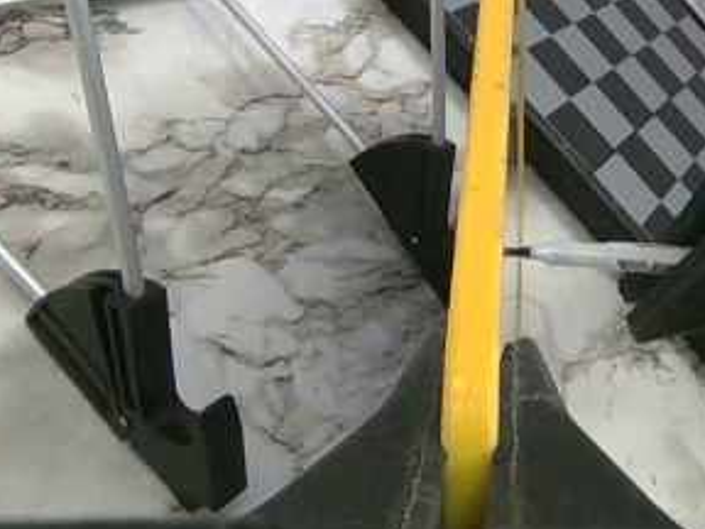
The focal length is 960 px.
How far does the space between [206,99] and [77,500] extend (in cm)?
16.7

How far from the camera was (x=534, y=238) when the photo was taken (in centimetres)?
44.6

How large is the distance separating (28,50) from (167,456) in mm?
154

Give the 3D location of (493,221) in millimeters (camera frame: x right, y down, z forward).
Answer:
(18, -6, 123)

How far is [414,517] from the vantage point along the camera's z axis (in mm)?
83

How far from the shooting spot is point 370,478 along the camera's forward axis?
0.093m

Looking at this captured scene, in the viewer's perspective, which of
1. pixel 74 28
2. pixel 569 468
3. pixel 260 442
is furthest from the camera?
pixel 260 442

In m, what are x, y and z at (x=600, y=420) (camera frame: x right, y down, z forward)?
(0.105, 0.066, 0.397)

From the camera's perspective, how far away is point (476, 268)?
117mm

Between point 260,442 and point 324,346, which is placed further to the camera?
point 324,346

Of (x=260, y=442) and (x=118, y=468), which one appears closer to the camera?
(x=118, y=468)

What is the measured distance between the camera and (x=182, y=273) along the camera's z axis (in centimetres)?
32.4

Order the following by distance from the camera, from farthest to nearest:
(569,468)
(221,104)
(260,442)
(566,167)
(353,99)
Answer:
(566,167) > (353,99) > (221,104) > (260,442) > (569,468)

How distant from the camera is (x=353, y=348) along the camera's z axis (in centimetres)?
34.4

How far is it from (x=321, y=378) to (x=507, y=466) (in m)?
0.237

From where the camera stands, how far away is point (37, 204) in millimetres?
309

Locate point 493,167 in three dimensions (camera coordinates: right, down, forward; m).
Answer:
(0.019, -0.013, 0.130)

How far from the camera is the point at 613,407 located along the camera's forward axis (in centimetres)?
40.5

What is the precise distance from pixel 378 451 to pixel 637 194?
409 mm

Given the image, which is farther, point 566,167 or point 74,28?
point 566,167

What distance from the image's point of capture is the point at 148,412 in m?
0.269

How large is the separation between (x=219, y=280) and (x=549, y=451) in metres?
0.241

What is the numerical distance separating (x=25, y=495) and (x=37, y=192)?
3.80 inches
